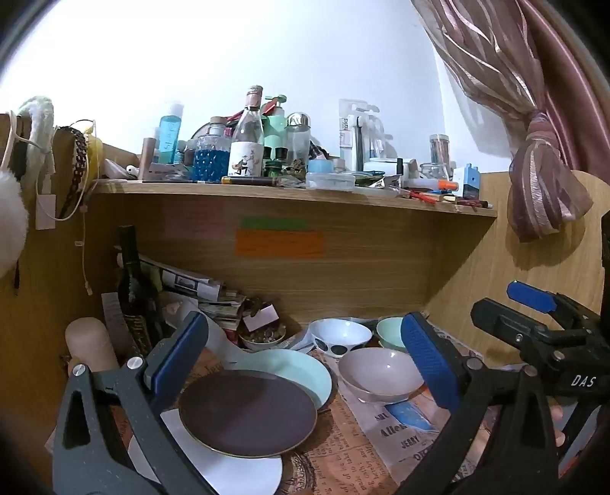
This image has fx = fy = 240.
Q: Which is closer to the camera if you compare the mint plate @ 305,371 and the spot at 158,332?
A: spot at 158,332
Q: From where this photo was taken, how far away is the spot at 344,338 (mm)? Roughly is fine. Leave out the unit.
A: 528
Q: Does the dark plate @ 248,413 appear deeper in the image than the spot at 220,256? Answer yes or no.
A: no
